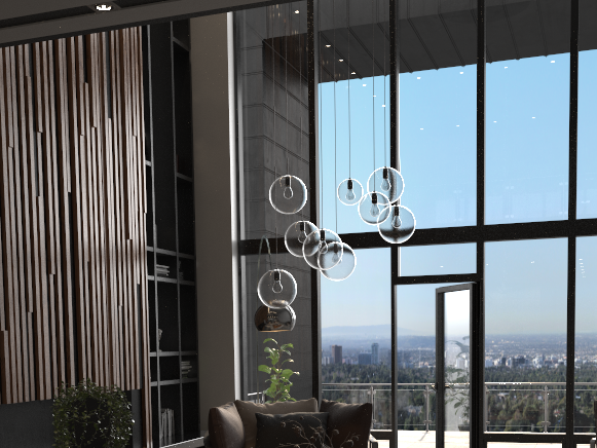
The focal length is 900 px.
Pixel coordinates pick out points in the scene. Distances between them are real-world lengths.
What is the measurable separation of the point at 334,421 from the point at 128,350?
1.95 meters

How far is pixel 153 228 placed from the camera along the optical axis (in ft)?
29.4

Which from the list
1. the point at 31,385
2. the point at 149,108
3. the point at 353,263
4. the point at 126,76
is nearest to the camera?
the point at 353,263

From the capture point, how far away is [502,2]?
9.45 metres

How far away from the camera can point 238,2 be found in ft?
11.7

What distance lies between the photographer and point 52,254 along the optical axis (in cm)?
692

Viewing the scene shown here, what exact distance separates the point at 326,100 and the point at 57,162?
11.7 ft

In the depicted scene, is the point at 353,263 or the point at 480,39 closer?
the point at 353,263

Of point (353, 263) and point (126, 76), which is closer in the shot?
point (353, 263)

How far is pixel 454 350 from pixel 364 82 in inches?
115

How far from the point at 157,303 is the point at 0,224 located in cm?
320

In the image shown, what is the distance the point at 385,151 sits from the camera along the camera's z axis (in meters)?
9.63

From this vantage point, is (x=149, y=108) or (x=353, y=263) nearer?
(x=353, y=263)

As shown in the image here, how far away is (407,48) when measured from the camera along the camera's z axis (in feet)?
31.8

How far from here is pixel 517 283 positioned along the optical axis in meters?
9.05

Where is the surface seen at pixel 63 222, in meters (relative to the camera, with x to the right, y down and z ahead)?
(-1.84, -0.01, 7.13)

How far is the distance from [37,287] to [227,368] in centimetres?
334

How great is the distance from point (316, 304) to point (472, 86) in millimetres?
2618

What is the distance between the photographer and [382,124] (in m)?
9.67

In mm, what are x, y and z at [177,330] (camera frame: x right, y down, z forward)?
(-1257, 1084, 9306)

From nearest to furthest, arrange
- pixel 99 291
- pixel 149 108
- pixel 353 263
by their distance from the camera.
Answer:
pixel 353 263, pixel 99 291, pixel 149 108

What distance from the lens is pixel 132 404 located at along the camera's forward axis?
7960 millimetres

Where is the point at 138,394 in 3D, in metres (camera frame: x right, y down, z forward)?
(-1.47, 1.53, 8.09)
